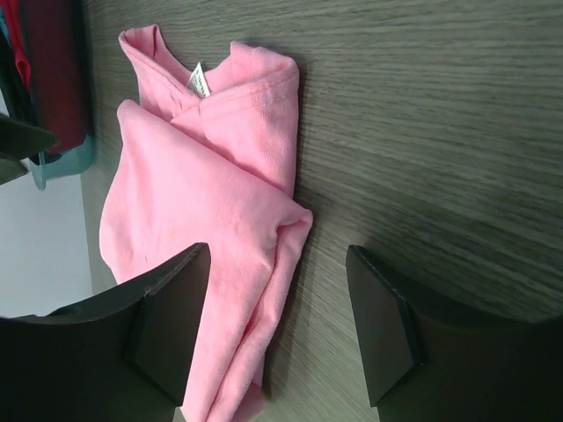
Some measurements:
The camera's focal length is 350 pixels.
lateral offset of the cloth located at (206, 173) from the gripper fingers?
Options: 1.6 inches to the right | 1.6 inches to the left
1.6 inches to the left
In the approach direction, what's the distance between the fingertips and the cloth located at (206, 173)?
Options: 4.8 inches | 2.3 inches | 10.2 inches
2.3 inches
